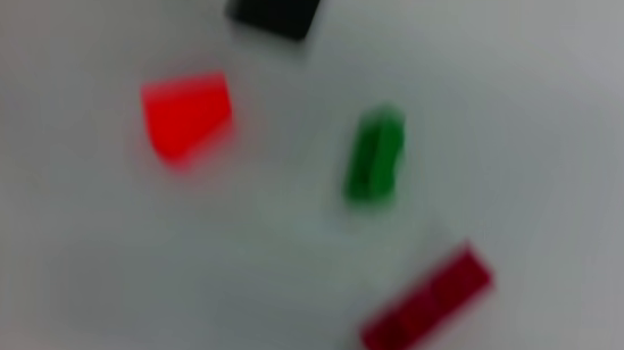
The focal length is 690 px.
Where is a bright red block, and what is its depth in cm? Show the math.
Location: (186, 116)
Edge pixels: (145, 128), (232, 113)
Size in the image = √((232 − 145)² + (128 − 113)²) = 88 px
True size ≈ 3.2 cm
Distance = focal length × true size ÷ size in the image = 690 × 3.2 ÷ 88 = 25.1 cm
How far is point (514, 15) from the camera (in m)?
0.262
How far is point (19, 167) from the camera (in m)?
0.261
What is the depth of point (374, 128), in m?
0.243
